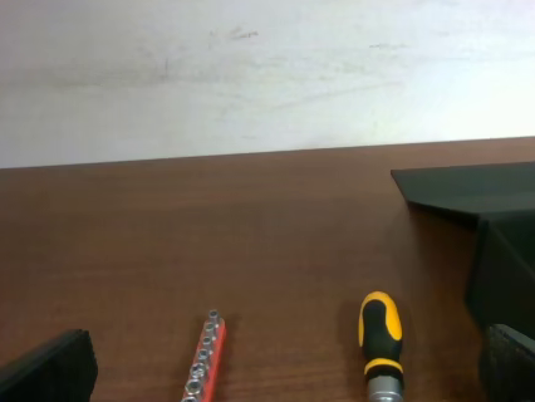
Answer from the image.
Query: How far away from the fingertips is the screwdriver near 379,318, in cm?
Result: 21
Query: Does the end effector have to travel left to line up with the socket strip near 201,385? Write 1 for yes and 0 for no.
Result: 1
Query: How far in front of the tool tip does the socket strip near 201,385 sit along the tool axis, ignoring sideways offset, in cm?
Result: 11
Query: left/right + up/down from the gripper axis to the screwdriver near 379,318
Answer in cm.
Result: right: 6 and down: 13
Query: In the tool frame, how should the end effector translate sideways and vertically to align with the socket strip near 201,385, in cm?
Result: left: 6 and down: 14
